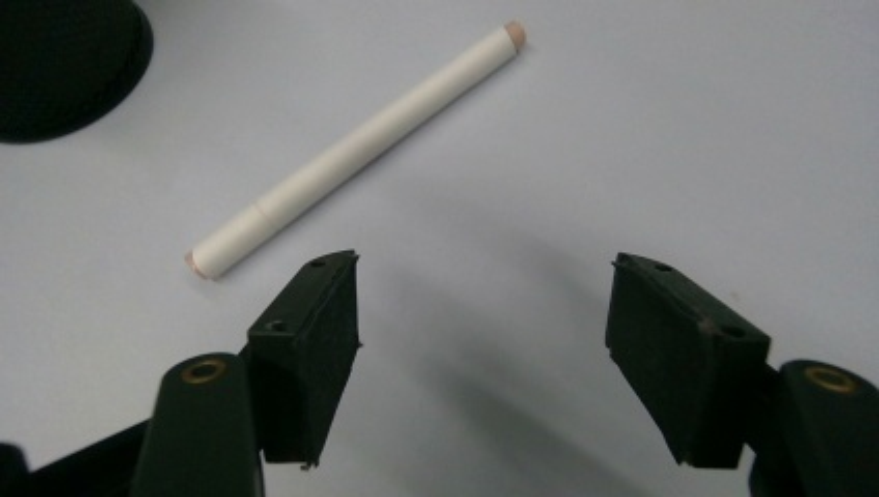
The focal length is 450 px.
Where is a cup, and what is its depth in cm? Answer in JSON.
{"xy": [65, 63], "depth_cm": 16.1}
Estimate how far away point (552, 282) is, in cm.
14.6
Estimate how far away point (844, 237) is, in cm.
14.8
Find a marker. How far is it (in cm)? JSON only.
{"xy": [355, 156], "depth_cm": 15.7}
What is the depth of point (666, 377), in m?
0.078
